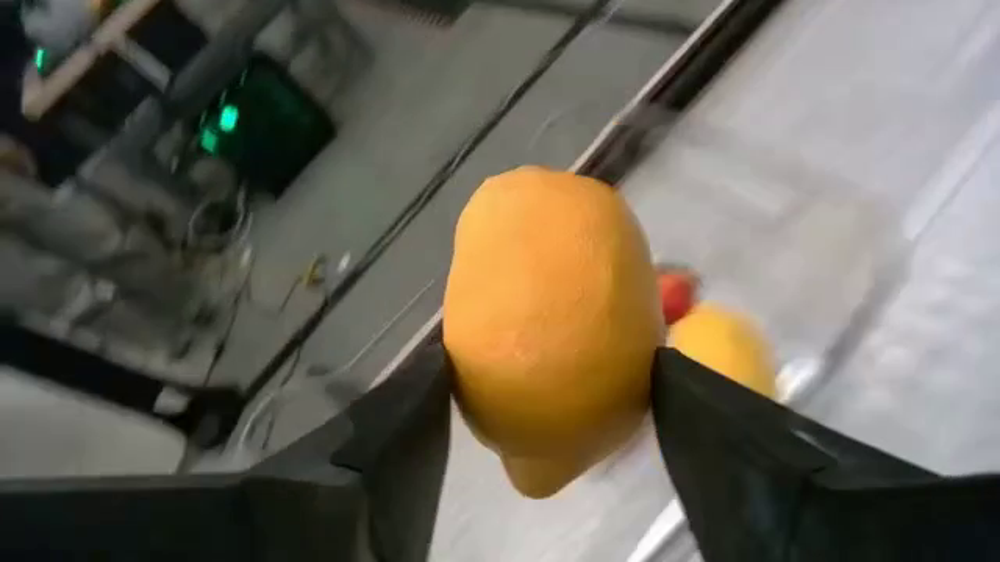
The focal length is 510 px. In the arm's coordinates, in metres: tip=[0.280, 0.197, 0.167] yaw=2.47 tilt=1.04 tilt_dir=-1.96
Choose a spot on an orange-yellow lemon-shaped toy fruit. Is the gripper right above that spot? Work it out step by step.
Orange-yellow lemon-shaped toy fruit: pixel (550, 327)
Where the gripper would land: (551, 374)
Error right in the picture: about 0.008 m
Error up in the picture: about 0.000 m
Picture right, in the arm's axes = (cos(yaw), sin(yaw)) = (cos(2.47), sin(2.47)) = (-0.783, 0.622)
Picture up, in the arm's axes = (-sin(yaw), cos(yaw)) = (-0.622, -0.783)
Move = error right * picture right + error up * picture up = 0.008 * (-0.783, 0.622) + 0.000 * (-0.622, -0.783) = (-0.006, 0.005) m
Goal = tip + move = (0.280, 0.197) + (-0.006, 0.005) = (0.274, 0.202) m
Length of the move = sqrt((-0.006)^2 + 0.005^2) = 0.008 m
Lined up (within 0.02 m)? 0.008 < 0.02, so yes
